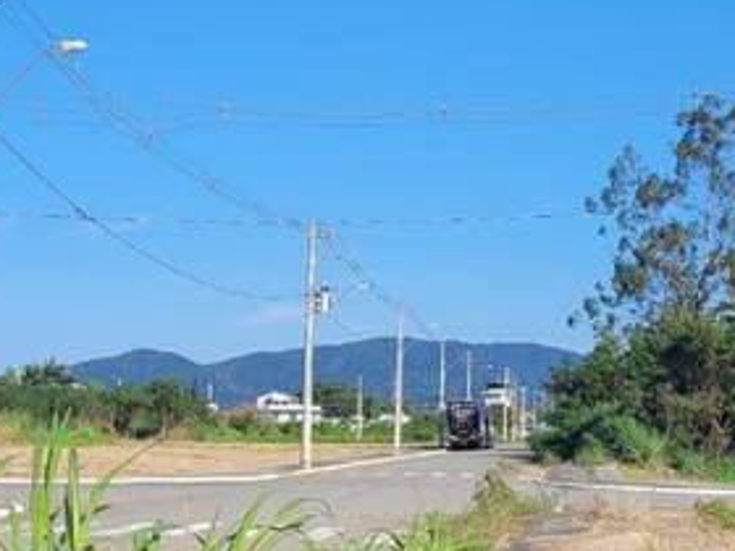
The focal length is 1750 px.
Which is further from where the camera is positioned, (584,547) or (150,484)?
(150,484)

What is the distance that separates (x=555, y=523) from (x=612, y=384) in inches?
1484

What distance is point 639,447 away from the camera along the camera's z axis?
58553 mm

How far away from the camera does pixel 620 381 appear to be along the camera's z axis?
203 ft

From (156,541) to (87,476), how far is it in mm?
39097

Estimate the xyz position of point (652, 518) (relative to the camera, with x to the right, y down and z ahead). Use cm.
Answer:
(424, 362, 2602)

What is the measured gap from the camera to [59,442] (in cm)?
504

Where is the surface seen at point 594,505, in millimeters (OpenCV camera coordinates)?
(3525, 3566, 27104)

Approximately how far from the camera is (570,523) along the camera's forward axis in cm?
2518

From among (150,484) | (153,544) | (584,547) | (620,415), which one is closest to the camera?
(153,544)

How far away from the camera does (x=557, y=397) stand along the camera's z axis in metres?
70.0

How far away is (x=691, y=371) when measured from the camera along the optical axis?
58.8 m

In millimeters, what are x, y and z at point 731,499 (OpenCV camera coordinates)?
(7956, 4914, 38265)

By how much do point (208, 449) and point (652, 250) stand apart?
2213 cm

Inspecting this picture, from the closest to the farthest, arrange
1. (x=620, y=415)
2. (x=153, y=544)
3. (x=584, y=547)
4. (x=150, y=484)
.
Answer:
(x=153, y=544)
(x=584, y=547)
(x=150, y=484)
(x=620, y=415)

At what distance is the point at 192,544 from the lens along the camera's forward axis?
23039 mm

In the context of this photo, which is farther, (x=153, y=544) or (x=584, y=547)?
(x=584, y=547)

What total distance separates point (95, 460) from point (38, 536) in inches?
1956

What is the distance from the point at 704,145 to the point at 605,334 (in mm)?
9444

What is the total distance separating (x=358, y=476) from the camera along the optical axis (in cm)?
4937

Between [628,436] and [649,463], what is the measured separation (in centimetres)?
249

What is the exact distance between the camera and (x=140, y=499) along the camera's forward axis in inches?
1334
